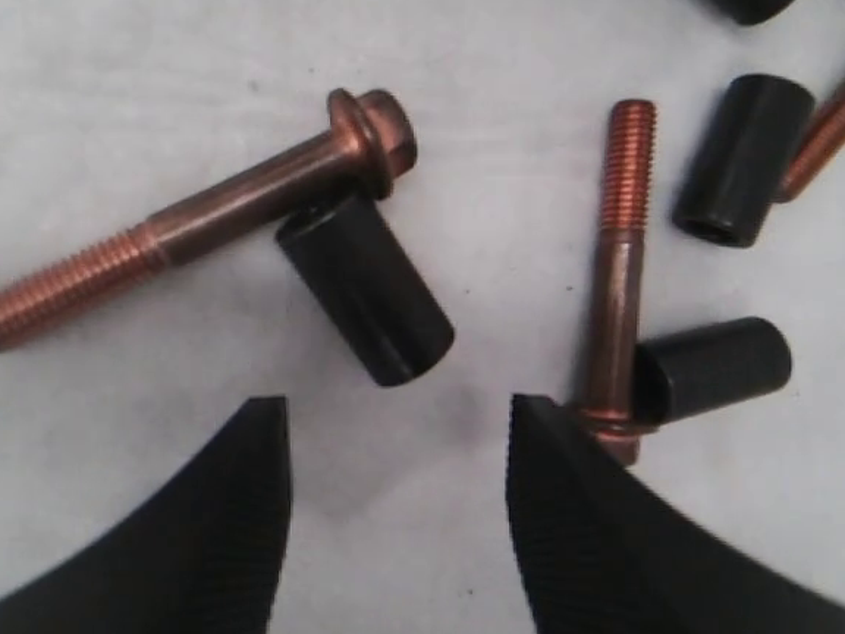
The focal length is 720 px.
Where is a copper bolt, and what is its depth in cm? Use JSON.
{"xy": [368, 146], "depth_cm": 12.7}
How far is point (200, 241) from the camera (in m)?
0.12
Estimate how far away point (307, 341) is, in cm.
14.1
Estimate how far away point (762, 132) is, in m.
0.16
